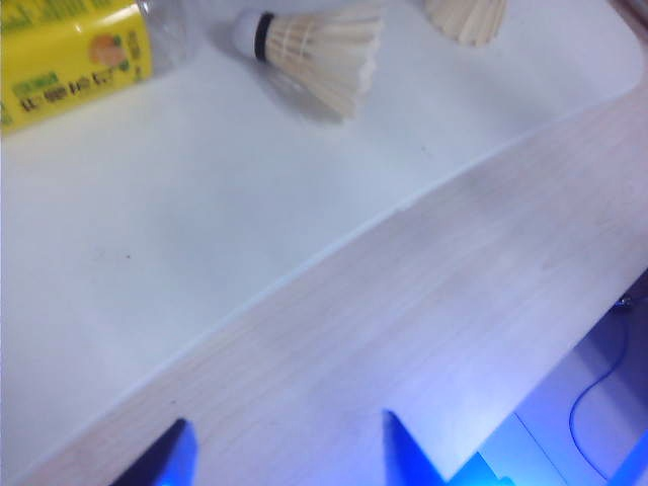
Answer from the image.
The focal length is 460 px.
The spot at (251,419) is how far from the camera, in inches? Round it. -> Around 11 in.
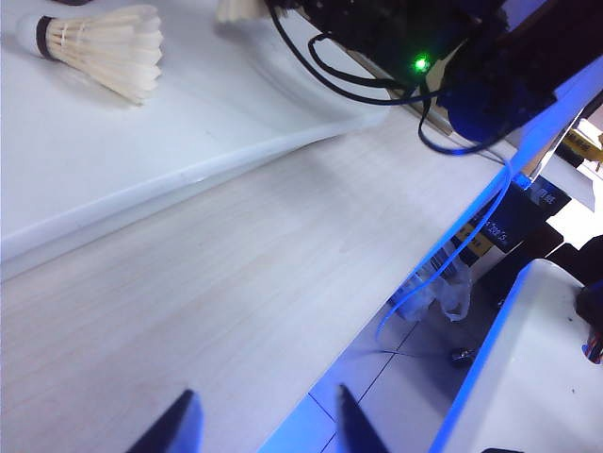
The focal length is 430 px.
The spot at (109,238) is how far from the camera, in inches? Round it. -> Around 11 in.
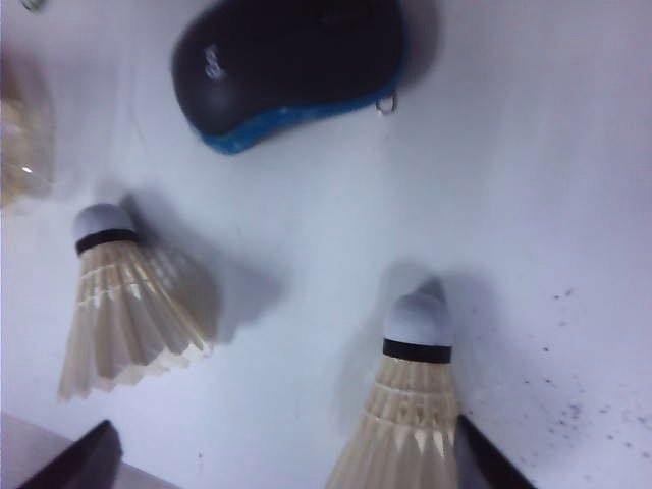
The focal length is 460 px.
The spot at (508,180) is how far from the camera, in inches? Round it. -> Around 7 in.
